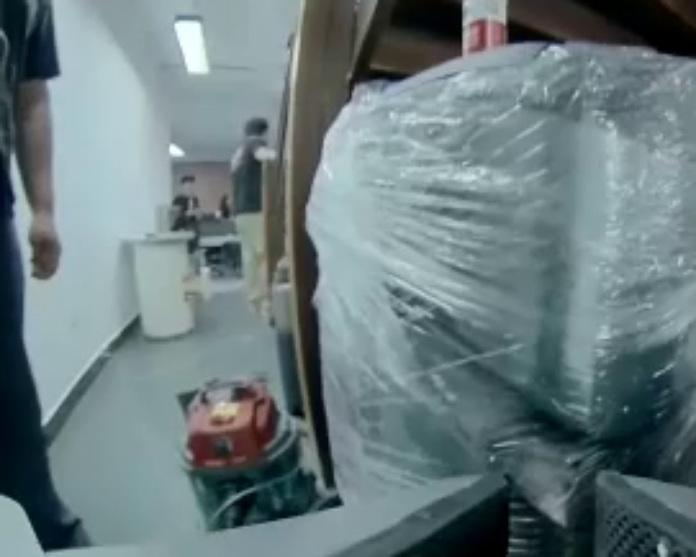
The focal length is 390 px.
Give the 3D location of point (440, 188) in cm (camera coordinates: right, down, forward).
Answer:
(8.5, -8.9, 37.4)

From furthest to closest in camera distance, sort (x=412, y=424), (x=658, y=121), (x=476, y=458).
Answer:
(x=412, y=424) > (x=476, y=458) > (x=658, y=121)

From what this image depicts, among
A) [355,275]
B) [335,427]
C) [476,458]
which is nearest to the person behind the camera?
[476,458]

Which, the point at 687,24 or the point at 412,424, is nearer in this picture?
the point at 412,424

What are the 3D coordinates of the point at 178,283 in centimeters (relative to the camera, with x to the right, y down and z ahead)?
(-124.1, 3.2, 306.4)

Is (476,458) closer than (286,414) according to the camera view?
Yes

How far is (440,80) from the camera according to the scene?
0.382m

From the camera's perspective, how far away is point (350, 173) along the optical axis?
0.540m

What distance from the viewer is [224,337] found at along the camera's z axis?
289.8cm

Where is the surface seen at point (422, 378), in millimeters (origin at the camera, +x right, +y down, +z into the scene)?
(74, 108, 412)

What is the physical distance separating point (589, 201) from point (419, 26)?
103.3cm

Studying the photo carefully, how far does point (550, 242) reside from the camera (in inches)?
11.71

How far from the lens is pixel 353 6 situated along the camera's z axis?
1.045 m

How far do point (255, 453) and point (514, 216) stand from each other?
2.753 feet

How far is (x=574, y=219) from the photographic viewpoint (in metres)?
0.289

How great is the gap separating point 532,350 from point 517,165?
16.5 centimetres

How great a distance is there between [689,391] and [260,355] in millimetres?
2353

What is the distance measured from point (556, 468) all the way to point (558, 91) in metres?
0.345

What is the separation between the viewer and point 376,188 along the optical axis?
47.5 cm

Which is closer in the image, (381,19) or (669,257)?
(669,257)

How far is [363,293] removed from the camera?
1.710 feet

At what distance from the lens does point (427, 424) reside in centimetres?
40.8

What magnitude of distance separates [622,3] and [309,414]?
1624mm
